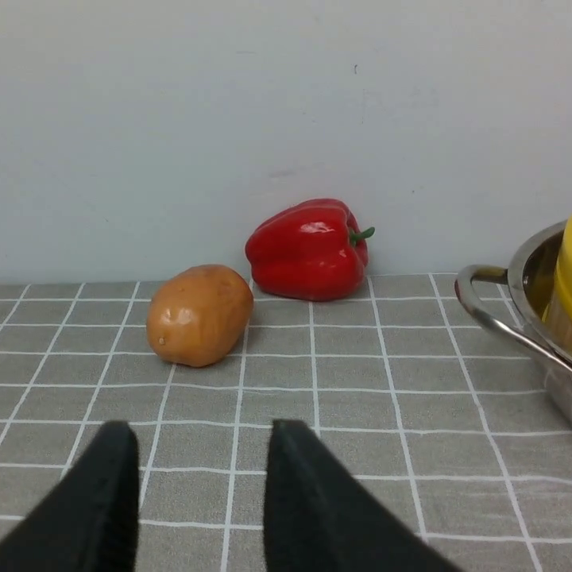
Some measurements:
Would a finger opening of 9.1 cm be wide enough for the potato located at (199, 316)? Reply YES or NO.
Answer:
YES
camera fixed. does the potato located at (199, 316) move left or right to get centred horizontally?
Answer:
right
